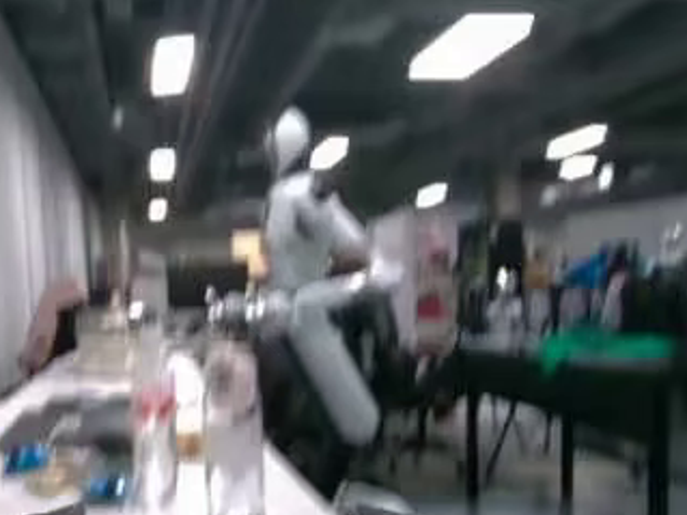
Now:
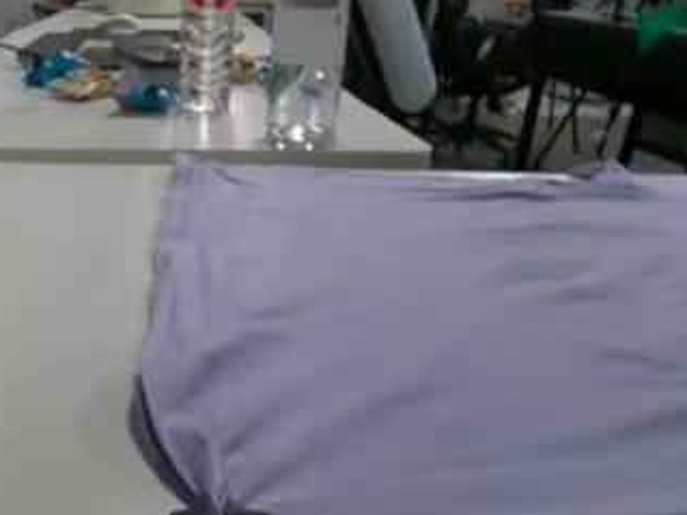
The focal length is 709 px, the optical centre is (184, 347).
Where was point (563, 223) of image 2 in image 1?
out of view
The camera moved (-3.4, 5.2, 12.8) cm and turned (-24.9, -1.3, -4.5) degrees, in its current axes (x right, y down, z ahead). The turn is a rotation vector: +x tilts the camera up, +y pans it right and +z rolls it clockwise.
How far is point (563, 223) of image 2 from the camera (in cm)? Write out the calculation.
In image 1: out of view, so can't triangulate
Depth ≈ 48.1 cm
